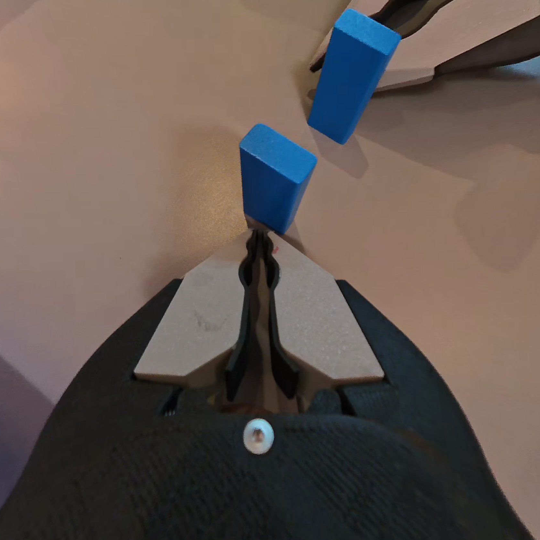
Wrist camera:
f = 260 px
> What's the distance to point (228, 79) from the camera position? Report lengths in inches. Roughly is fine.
7 in
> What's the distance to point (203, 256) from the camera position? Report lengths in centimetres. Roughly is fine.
15 cm
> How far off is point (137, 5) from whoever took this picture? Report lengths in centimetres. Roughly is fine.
18 cm
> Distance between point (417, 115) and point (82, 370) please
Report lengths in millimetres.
232 mm
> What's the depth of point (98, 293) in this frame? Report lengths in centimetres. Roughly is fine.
14 cm
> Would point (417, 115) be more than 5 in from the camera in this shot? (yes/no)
Yes
